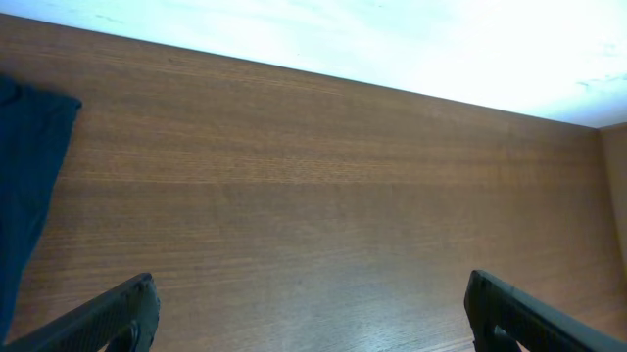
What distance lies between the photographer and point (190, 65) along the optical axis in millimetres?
349

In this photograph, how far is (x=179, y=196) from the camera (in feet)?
1.063

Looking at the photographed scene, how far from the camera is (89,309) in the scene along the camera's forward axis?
0.070 metres

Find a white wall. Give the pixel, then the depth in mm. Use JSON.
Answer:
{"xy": [393, 39], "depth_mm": 354}

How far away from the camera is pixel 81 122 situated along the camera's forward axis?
0.293m

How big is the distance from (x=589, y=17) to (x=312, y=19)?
289mm

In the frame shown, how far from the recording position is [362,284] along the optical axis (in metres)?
0.414

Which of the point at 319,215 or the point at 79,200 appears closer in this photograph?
the point at 79,200

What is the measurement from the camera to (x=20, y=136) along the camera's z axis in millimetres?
246

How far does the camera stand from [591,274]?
2.327ft

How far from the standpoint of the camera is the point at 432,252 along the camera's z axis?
48.3 cm

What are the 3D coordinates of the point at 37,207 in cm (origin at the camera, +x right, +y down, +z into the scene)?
(-22.3, 2.5, 25.4)

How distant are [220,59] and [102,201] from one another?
0.647 feet

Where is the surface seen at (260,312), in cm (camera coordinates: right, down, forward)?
(-5.9, 14.8, 34.5)

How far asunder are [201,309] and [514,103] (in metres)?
0.627

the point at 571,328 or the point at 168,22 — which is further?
the point at 168,22

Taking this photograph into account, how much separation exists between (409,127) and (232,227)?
31.3 centimetres

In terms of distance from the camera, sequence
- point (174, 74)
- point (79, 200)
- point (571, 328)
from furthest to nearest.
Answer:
point (174, 74) → point (79, 200) → point (571, 328)
